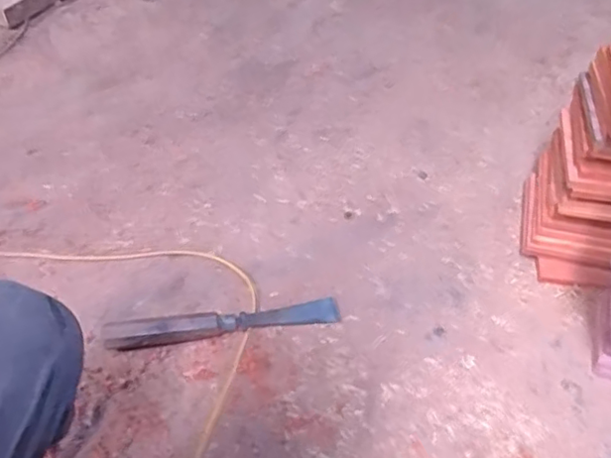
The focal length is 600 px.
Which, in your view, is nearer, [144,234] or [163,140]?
[144,234]

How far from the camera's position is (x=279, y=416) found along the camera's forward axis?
26.95 inches

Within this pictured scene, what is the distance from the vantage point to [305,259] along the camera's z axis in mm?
844

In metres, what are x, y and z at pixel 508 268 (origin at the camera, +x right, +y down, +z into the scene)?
(0.286, 0.055, 0.850)

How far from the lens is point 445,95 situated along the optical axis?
3.686 feet

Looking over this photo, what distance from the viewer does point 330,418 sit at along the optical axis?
26.94 inches

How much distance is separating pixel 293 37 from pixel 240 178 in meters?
0.425

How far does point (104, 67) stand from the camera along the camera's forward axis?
3.841 ft

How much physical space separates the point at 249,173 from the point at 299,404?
16.59 inches

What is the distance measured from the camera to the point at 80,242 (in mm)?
858

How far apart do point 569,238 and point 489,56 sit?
559 mm

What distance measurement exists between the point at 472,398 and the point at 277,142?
1.773 feet

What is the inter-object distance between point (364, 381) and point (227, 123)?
549 mm

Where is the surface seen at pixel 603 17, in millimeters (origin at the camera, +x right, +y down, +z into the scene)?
(659, -468, 1330)

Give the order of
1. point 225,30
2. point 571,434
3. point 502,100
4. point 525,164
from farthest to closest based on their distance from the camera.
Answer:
point 225,30 → point 502,100 → point 525,164 → point 571,434

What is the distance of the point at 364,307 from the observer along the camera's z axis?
0.789 meters

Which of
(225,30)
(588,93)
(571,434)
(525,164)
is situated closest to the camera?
(571,434)

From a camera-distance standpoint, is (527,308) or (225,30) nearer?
(527,308)

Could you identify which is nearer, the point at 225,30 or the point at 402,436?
the point at 402,436

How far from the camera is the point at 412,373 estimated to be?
720mm

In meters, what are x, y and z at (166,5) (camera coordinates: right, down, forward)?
(-0.306, -0.491, 1.326)

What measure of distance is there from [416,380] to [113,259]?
1.454 ft

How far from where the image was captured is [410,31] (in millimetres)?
1298
